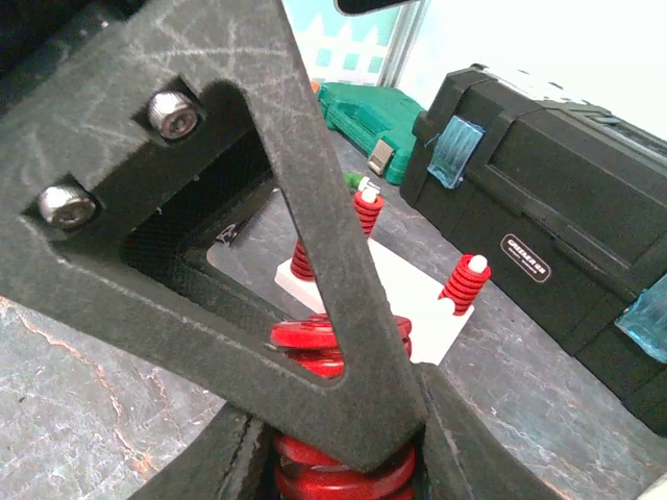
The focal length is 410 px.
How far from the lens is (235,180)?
9.7cm

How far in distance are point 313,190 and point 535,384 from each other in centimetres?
36.5

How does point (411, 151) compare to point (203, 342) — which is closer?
point (203, 342)

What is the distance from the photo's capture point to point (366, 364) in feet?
0.219

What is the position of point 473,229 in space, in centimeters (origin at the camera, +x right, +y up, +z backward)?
(16.0, 2.1, -45.3)

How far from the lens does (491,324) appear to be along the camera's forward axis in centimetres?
39.7

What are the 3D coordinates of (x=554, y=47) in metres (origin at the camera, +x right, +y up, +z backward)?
(0.309, 0.277, -0.551)

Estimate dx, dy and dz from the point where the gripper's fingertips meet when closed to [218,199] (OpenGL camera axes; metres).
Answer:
(-0.028, 0.045, -0.003)

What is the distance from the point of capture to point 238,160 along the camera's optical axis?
0.096 metres

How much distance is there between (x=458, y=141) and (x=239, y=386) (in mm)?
421

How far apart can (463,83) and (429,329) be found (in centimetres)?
26.6

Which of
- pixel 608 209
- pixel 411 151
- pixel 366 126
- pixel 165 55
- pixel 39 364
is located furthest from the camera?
pixel 366 126

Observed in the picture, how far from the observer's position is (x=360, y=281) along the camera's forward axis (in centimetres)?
6.5

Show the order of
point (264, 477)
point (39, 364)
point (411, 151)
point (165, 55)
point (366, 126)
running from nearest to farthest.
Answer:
point (165, 55) < point (264, 477) < point (39, 364) < point (411, 151) < point (366, 126)

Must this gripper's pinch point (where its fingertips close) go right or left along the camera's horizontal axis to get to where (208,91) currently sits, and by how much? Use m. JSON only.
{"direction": "left", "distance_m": 0.019}

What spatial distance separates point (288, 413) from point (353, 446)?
0.042 ft

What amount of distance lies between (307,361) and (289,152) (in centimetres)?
3.8

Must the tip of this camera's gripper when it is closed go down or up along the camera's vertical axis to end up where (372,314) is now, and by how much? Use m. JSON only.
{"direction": "up", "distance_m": 0.022}

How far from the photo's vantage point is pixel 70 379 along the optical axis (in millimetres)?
248

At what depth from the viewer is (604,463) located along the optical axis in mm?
309

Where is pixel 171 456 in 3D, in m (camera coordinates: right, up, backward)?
(-0.092, -0.120, -0.231)

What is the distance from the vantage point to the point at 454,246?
483mm

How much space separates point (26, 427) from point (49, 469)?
0.029 metres

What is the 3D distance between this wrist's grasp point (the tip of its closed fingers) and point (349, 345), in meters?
0.034

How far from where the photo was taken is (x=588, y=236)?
1.152ft

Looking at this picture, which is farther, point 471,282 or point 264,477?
point 471,282

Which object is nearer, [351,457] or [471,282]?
[351,457]
